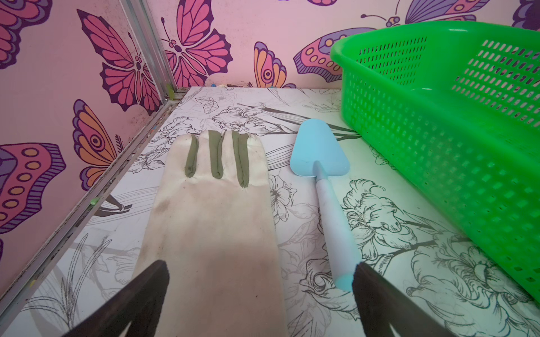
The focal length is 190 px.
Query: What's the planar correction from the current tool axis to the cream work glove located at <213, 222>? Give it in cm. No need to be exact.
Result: left 5, then down 5
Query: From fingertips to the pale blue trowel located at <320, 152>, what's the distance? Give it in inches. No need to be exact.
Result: 7
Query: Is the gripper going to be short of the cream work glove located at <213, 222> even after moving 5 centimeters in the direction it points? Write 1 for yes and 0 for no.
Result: 1
